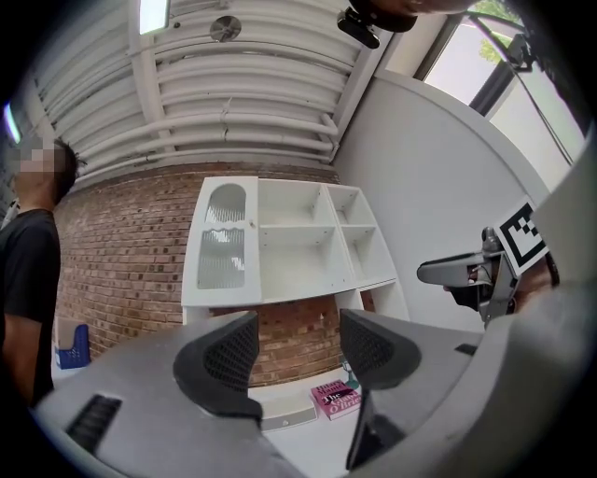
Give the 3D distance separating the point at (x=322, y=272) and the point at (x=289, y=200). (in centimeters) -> around 52.8 cm
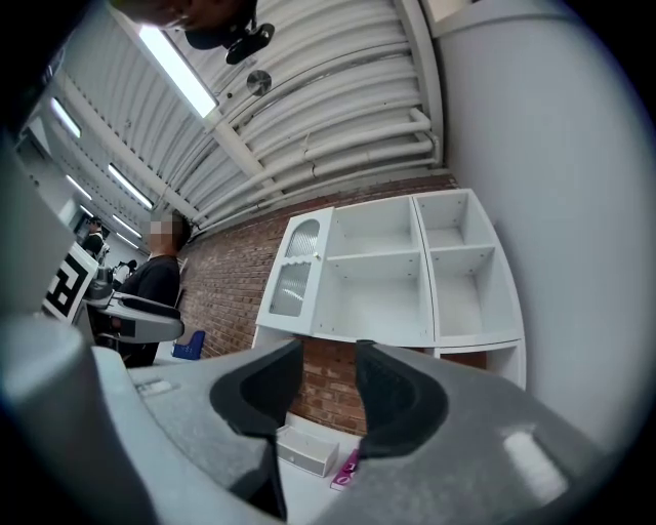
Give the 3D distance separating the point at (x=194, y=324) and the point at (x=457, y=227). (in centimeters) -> around 259.5 cm
